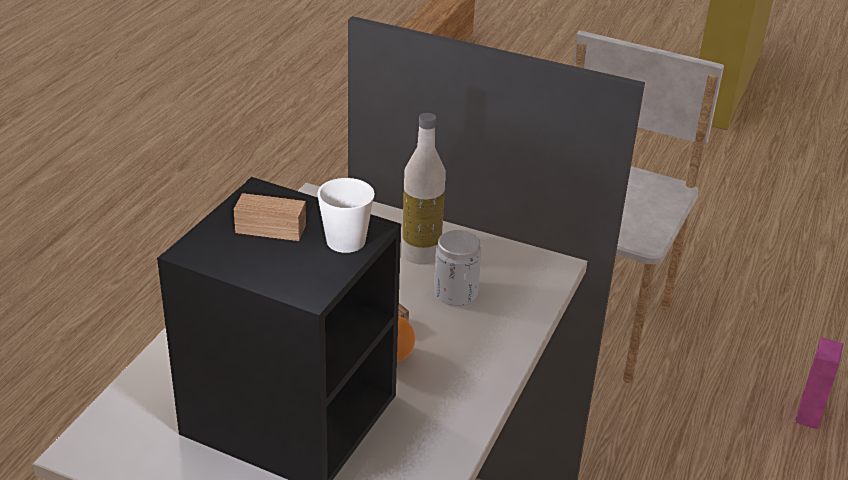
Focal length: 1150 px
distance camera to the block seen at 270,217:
163cm
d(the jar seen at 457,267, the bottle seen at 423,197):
15cm
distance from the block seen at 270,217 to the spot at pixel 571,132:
89cm
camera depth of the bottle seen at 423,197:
209cm
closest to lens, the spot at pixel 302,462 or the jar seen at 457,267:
the spot at pixel 302,462
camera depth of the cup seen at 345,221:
158cm
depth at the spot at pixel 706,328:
354cm
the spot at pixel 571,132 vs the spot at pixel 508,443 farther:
the spot at pixel 508,443
